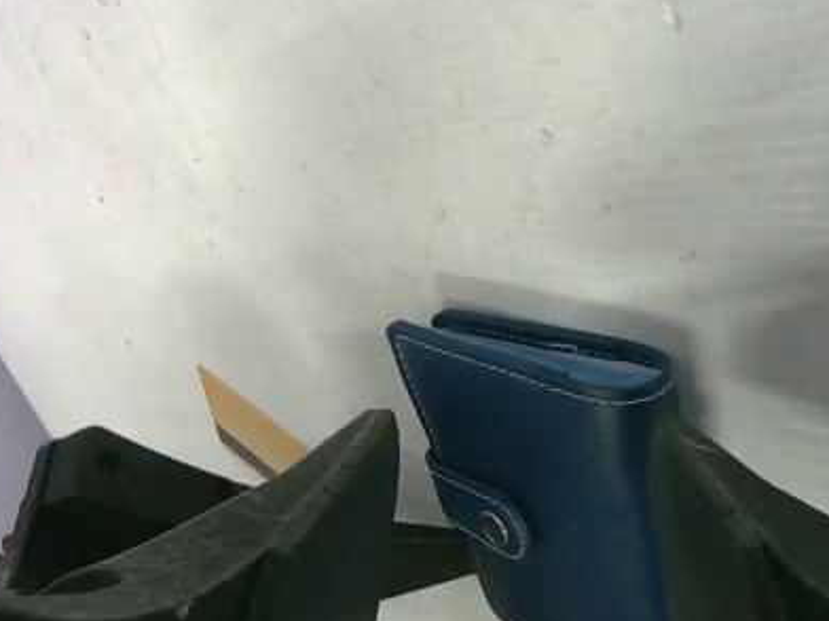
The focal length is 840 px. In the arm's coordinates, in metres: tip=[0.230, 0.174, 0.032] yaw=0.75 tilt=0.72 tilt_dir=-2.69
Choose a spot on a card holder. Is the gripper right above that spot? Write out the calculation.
Card holder: pixel (540, 412)
Going straight down, the gripper lands at: (598, 365)
Offset right in the image ~ -0.011 m
Offset up in the image ~ -0.016 m
Image right, in the arm's axes = (cos(yaw), sin(yaw)) = (cos(0.75), sin(0.75)) = (0.732, 0.682)
Image up, in the arm's axes = (-sin(yaw), cos(yaw)) = (-0.682, 0.732)
Move = offset right * image right + offset up * image up = -0.011 * (0.732, 0.682) + (-0.016) * (-0.682, 0.732) = (0.003, -0.019) m
Goal = tip + move = (0.230, 0.174) + (0.003, -0.019) = (0.233, 0.155) m
Distance to move = sqrt(0.003**2 + (-0.019)**2) = 0.019 m
Lined up (within 0.02 m)? 0.019 < 0.02, so yes
